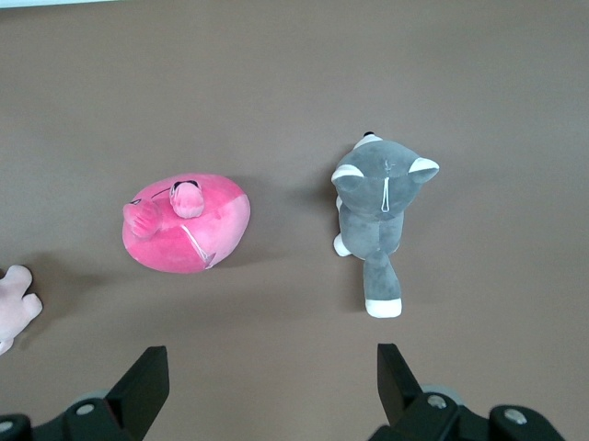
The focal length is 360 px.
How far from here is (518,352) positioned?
635 mm

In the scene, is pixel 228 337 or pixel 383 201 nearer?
pixel 383 201

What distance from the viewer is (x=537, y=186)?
2.029 feet

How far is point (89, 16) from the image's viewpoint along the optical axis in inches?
23.33

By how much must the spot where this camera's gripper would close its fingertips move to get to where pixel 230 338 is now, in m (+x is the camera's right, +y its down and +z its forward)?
(-0.106, 0.146, 0.462)

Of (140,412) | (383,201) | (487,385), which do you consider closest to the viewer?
(140,412)

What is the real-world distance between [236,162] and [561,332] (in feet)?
2.141

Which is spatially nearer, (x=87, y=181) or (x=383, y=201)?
(x=383, y=201)

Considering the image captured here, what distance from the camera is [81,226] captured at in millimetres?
610

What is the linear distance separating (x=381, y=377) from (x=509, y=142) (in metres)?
0.612

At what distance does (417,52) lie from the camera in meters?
0.602

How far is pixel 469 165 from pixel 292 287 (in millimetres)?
374

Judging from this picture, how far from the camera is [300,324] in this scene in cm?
62.7

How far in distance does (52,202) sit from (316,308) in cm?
49.0

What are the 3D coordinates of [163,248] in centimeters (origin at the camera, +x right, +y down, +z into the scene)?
(-18.1, 3.6, 48.3)

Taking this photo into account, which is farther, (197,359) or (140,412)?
(197,359)

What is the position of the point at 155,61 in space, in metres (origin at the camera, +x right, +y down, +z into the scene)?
(-0.239, -0.273, 0.597)

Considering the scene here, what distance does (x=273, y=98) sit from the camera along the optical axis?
0.603m

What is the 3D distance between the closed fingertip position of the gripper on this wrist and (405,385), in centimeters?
6.7

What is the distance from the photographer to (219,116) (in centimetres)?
60.4

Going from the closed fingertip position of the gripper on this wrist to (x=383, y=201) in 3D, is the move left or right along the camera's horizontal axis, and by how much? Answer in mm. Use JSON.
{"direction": "right", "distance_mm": 125}

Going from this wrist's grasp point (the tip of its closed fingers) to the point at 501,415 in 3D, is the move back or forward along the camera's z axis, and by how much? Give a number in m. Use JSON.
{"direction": "back", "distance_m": 0.068}

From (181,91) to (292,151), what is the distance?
0.212 meters

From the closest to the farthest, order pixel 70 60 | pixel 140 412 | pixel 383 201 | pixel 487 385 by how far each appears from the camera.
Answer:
1. pixel 140 412
2. pixel 383 201
3. pixel 70 60
4. pixel 487 385

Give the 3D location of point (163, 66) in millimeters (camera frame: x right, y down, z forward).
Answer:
(-225, -263, 598)

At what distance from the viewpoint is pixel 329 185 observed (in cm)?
61.3

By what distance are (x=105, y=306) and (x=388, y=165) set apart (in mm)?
529
